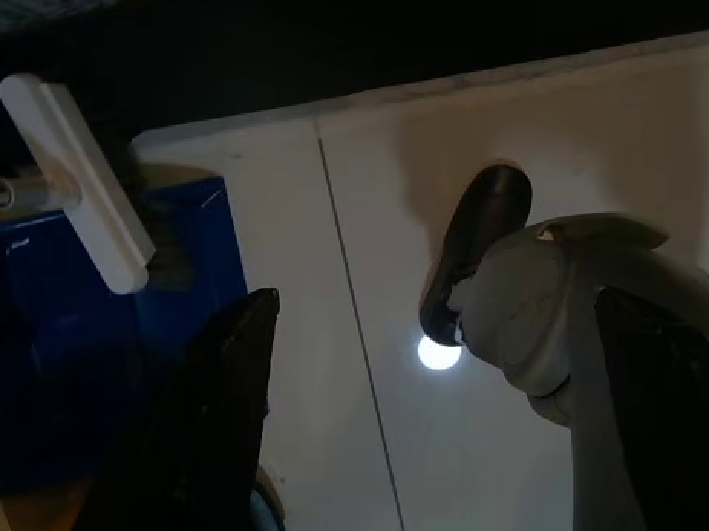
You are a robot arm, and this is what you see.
Range to the point at (379, 152) (mm)? Leave out the unit.
Answer: 659
What's the 3D distance the point at (691, 387) to the point at (22, 101) (mm)? Leave out the unit.
Answer: 610
Need the closer of the point at (443, 433) and the point at (691, 387) to the camera.
Answer: point at (691, 387)
how far the point at (333, 409) from the point at (150, 424)
Report lengths in mm. Leave out the unit.
Answer: 657
40 mm — is the point at (150, 424) closer than that to the camera? Answer yes or no.
Answer: no
